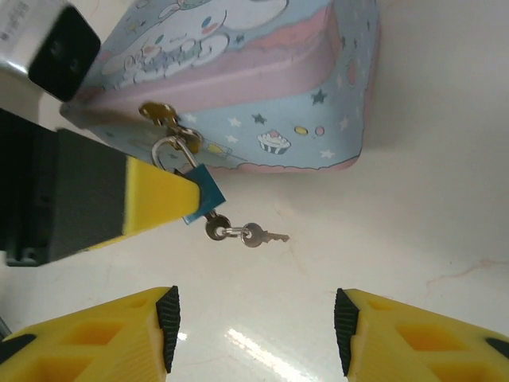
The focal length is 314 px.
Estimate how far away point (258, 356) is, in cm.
21.0
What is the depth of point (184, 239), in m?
0.265
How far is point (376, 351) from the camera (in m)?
0.065
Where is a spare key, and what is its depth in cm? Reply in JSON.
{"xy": [266, 236], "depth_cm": 22.1}
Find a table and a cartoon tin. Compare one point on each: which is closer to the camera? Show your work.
Table: at (414, 223), depth ≈ 17.6 cm
Cartoon tin: at (262, 95), depth ≈ 12.3 cm
Comparison: 12.3 < 17.6
Answer: cartoon tin
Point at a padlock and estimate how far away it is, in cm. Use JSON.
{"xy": [205, 193], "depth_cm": 16.3}
